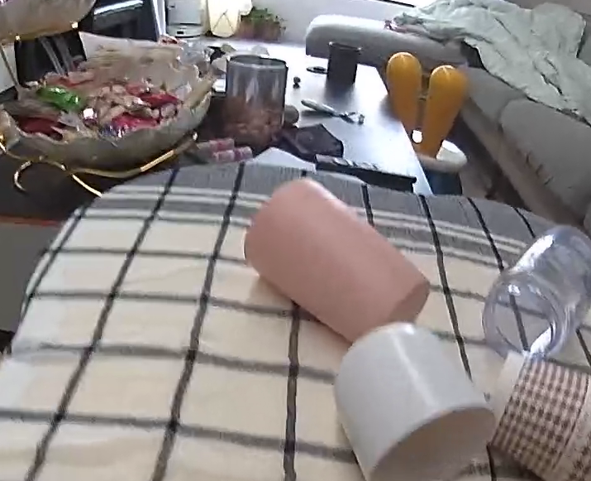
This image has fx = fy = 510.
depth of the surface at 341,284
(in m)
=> It's about 0.291 meters away.
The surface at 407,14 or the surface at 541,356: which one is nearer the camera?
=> The surface at 541,356 is closer to the camera.
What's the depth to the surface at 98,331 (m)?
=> About 0.288 meters from the camera.
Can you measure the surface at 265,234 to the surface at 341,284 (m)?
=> I'd say 0.058 meters.
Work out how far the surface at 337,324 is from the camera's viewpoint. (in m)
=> I'd estimate 0.297 meters.
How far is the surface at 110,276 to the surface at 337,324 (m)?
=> Approximately 0.160 meters.
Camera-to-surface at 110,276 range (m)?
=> The surface at 110,276 sits about 0.336 meters away.
